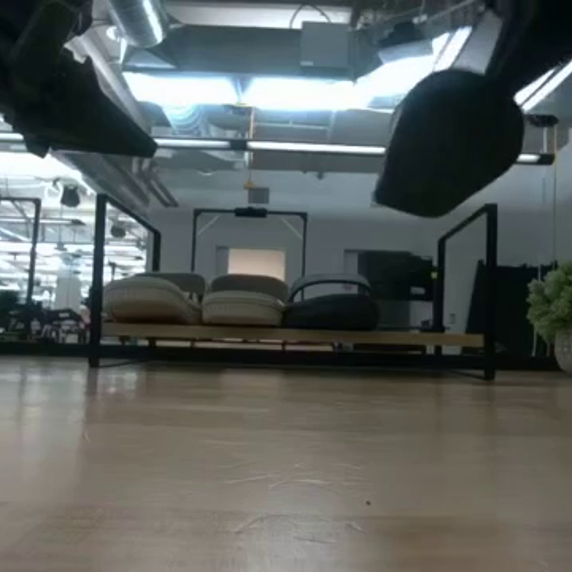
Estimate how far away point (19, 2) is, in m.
0.35
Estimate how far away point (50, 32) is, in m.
0.30
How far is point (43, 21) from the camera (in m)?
0.30
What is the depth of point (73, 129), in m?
0.37
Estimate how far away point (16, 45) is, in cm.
29.3
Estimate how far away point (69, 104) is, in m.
0.36
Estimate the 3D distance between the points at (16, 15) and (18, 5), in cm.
1.1
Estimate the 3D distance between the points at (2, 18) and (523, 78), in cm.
34.6
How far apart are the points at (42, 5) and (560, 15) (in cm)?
30.7
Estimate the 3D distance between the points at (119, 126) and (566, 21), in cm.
31.1
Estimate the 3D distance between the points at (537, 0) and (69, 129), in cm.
31.7
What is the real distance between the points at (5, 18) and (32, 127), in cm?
7.7
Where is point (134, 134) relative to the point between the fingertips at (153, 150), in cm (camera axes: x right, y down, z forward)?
-1.0, -0.8, -1.6
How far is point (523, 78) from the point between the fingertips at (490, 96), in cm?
2.2
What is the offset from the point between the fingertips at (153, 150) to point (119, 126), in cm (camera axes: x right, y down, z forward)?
-1.9, -1.2, -2.3
